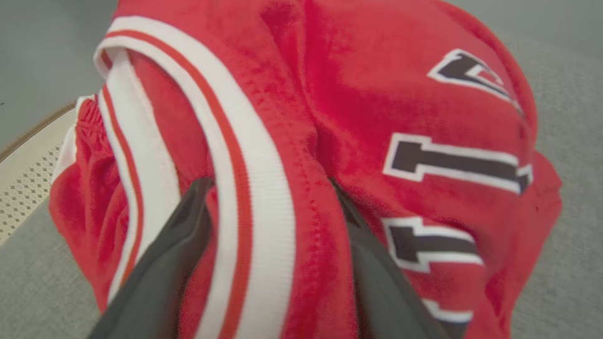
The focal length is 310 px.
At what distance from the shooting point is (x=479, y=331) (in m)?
0.104

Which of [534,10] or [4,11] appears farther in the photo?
[4,11]

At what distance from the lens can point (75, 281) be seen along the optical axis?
0.135 metres

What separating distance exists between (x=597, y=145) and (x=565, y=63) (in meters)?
0.084

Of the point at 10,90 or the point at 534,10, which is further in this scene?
the point at 10,90

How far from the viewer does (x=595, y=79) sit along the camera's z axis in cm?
21.2

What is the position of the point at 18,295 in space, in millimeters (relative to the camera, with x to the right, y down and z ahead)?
(-139, 62, 135)

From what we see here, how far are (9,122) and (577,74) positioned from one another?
37.99 inches

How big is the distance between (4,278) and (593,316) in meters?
0.267

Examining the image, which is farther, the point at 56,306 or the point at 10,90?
the point at 10,90

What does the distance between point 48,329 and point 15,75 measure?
0.948 meters

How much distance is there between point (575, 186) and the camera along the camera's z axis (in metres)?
0.155

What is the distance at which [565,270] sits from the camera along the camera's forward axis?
0.131m

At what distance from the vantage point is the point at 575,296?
0.412 feet

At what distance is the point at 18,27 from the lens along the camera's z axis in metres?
0.857

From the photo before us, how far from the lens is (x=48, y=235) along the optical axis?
0.152 m

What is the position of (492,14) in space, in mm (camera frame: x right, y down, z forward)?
(280, -229, 464)
